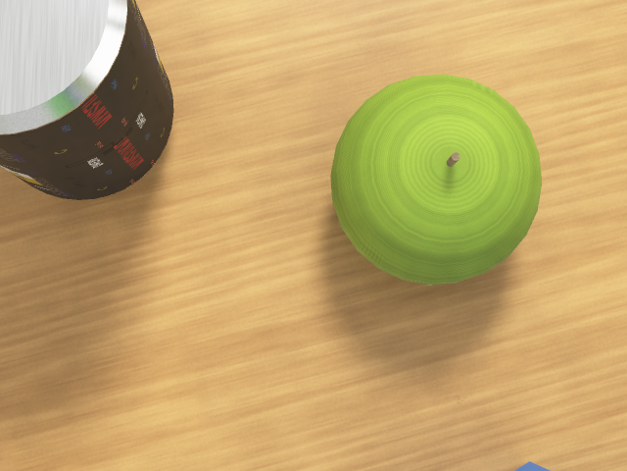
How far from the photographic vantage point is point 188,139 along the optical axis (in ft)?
1.253

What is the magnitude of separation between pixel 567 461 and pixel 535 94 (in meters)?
0.134

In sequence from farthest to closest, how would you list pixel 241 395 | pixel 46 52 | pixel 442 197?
pixel 241 395
pixel 442 197
pixel 46 52

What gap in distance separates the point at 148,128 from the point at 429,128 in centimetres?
9.0

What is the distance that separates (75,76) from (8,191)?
0.132 m

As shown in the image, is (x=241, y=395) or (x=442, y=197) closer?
(x=442, y=197)

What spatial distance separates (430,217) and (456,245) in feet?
0.042

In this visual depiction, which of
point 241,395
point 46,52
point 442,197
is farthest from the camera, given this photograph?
point 241,395

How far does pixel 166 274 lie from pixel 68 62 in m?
0.130

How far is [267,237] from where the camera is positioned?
0.379 m

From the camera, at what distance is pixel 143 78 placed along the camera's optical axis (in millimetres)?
303

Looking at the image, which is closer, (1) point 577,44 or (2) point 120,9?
(2) point 120,9

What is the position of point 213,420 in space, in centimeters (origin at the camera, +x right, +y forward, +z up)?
(-3.6, 37.1, -6.6)

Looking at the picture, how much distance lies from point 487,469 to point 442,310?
5.9cm

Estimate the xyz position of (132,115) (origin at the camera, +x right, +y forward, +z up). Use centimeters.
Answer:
(-5.4, 30.9, 3.6)

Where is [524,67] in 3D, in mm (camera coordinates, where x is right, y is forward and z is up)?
(79, 389, 63)

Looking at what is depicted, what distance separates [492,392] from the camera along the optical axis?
37.5 cm

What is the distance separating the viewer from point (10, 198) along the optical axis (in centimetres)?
37.8

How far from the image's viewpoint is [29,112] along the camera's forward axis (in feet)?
0.848

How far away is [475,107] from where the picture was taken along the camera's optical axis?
325 millimetres

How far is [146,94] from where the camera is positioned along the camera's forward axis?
31.5 centimetres

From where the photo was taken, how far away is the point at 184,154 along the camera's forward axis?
1.251ft
